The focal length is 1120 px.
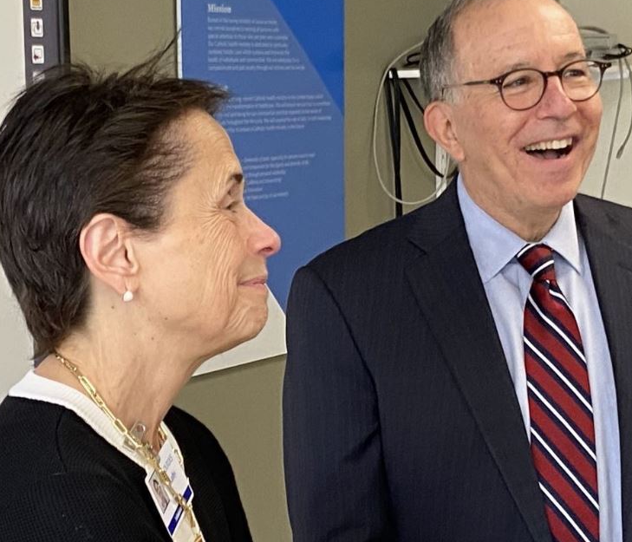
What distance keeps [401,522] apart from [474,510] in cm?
12

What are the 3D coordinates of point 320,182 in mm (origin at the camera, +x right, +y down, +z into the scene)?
(11, -232, 2939)

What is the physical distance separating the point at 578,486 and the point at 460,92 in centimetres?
64

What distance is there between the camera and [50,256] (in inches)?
49.6

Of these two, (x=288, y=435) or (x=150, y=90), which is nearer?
(x=150, y=90)

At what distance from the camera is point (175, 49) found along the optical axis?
2.51 metres

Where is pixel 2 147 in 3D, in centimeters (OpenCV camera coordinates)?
(-35, -14, 127)

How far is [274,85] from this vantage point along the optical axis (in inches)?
109

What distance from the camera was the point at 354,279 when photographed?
5.75 ft

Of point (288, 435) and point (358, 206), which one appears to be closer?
point (288, 435)

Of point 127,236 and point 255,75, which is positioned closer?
point 127,236

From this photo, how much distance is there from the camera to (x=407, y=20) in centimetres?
319

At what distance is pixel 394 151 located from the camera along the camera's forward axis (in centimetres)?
316

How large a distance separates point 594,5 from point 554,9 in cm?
203

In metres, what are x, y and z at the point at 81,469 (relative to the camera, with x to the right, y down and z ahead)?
(-0.23, 0.20, 1.12)

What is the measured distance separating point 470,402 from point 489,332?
0.37 feet

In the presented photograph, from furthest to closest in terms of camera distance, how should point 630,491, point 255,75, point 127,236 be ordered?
point 255,75, point 630,491, point 127,236

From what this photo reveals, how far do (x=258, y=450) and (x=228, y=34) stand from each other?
104 cm

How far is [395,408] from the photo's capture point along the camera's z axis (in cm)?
167

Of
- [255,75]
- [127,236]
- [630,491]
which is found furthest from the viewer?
[255,75]

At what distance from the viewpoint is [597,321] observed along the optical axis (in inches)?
68.7

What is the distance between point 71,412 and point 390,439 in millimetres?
618

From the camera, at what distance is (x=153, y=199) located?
125 centimetres
